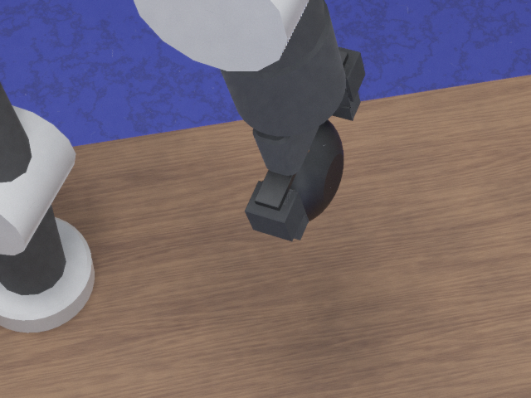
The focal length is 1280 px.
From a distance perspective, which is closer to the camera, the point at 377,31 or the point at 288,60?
the point at 288,60

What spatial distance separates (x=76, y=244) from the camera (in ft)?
4.154

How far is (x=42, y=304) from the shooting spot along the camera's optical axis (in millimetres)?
1230

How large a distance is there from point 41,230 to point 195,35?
0.507 metres

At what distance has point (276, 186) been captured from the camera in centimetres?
84.3

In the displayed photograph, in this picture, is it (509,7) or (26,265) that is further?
(509,7)

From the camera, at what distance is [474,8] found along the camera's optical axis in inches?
104.18

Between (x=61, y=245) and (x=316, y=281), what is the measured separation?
25.6 centimetres

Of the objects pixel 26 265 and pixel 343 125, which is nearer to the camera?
pixel 26 265

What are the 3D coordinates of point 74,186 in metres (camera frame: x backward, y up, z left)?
(-1.343, 0.013, 0.200)

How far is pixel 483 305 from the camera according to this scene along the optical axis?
1.272m

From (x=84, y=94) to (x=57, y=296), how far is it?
133.3 cm

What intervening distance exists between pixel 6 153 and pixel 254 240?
13.11 inches

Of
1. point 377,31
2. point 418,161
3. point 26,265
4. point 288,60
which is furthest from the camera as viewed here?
point 377,31

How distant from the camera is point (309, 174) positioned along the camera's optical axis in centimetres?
89.1

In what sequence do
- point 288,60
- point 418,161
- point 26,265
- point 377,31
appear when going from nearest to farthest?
point 288,60
point 26,265
point 418,161
point 377,31

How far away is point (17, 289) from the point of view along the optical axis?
48.33 inches

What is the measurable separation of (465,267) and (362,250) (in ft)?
0.344

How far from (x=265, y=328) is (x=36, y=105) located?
53.75 inches

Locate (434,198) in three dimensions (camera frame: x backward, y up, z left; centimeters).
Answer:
(-133.8, 0.0, -17.6)

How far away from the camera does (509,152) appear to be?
1369 mm

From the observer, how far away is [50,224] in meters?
1.169

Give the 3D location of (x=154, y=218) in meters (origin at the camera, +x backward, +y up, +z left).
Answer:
(-1.323, -0.020, 0.114)
